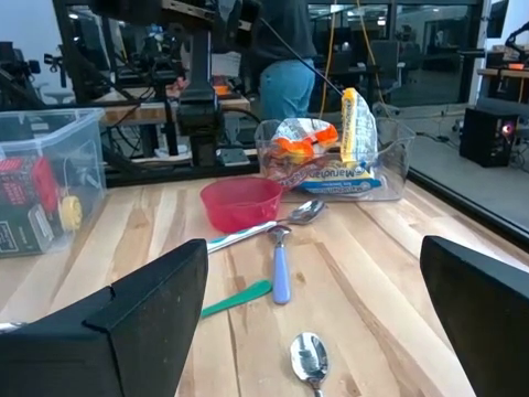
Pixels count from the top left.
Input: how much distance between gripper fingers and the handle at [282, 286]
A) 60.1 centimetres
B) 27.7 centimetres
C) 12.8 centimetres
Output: B
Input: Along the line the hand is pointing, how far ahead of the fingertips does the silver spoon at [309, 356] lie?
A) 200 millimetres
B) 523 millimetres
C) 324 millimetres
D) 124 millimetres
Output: D
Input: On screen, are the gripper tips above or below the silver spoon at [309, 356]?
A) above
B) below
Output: A
